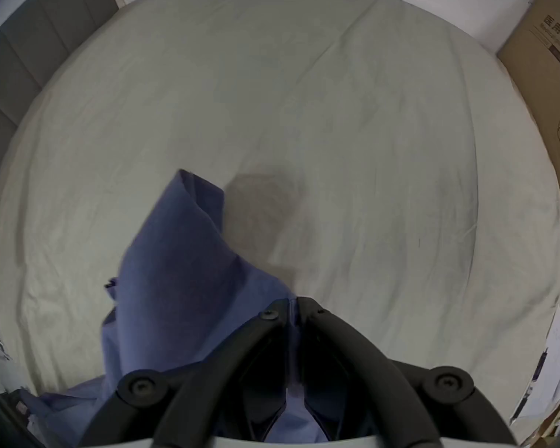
the spot at (x=313, y=245) distance from viewpoint - 14 centimetres
the spot at (x=367, y=167) distance from viewpoint - 16 centimetres
the spot at (x=385, y=295) distance from viewpoint - 14 centimetres
the spot at (x=412, y=132) distance from viewpoint - 17 centimetres
